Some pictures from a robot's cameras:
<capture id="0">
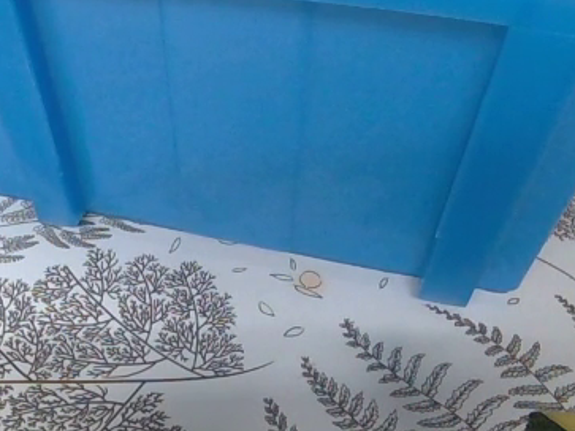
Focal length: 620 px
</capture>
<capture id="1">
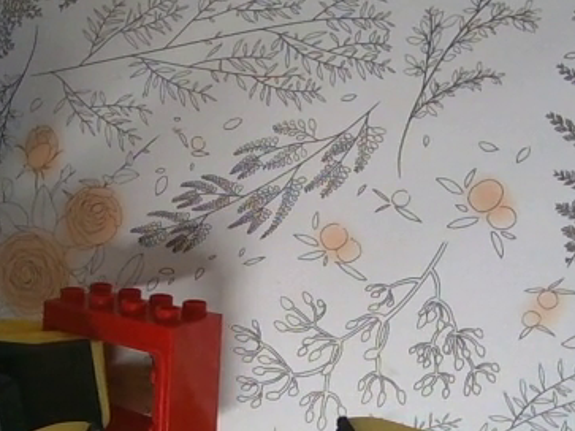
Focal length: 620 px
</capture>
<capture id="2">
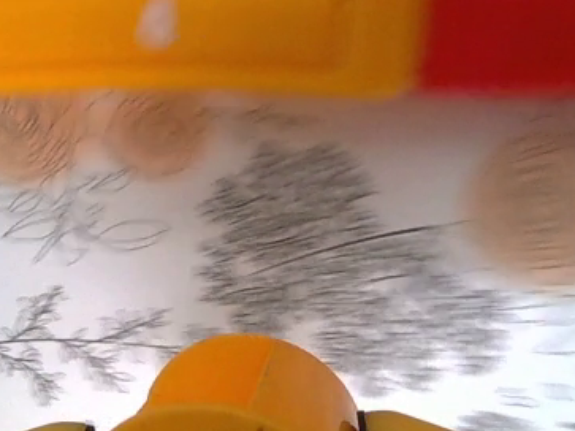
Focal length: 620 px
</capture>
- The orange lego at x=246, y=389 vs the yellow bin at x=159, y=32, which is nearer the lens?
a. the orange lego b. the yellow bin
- a
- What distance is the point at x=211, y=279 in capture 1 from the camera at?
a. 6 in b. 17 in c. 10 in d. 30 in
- c
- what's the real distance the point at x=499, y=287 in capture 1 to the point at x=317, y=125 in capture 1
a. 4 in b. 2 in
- a
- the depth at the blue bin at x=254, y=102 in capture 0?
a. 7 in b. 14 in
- a
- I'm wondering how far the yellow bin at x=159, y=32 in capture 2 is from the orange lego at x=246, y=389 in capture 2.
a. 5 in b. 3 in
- b
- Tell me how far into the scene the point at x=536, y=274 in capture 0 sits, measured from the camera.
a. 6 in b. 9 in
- b
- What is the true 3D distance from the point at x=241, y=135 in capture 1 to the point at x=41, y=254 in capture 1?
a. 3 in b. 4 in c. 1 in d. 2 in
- b
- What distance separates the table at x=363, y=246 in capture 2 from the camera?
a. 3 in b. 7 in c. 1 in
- b
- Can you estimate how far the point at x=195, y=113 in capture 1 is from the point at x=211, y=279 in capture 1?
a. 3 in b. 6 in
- a
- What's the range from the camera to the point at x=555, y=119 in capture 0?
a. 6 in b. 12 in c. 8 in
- a
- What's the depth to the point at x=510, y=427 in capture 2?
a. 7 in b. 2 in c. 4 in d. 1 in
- a
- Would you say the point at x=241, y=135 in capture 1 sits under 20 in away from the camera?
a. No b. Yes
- b
